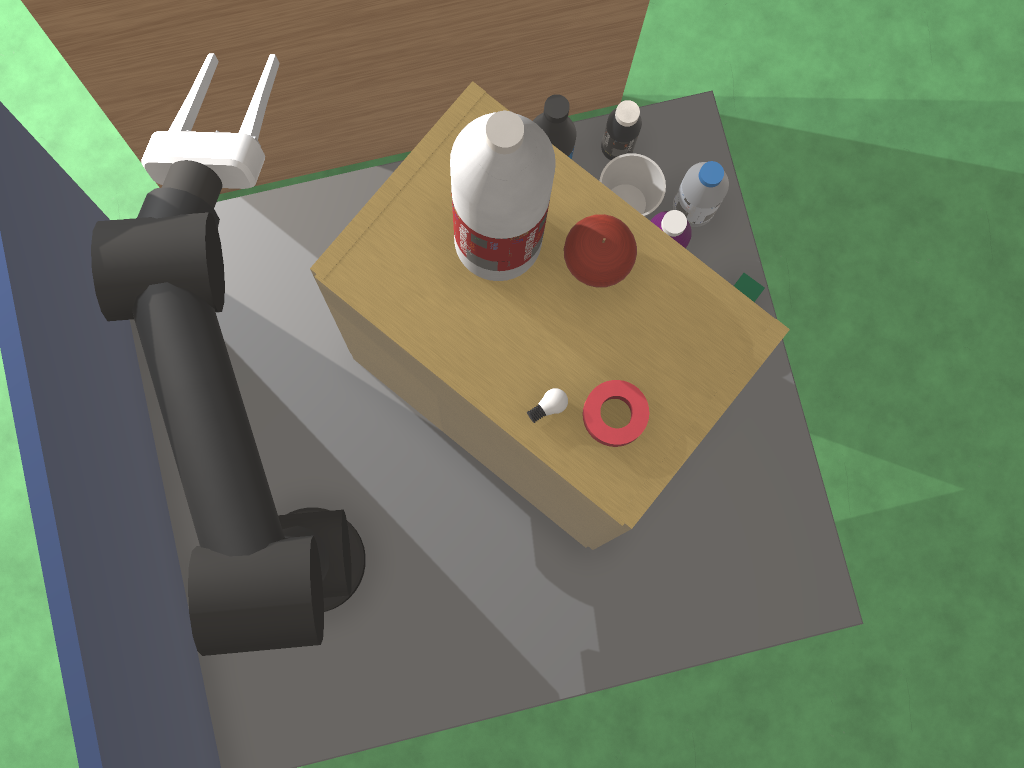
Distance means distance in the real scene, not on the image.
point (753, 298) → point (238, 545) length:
0.8 m.
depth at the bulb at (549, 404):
1.3 m.
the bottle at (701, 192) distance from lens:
1.7 m.
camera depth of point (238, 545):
1.2 m.
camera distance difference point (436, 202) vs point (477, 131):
0.3 m.
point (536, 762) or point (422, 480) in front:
Point (422, 480).
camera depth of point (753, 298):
1.8 m.
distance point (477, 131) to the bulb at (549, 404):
0.3 m.
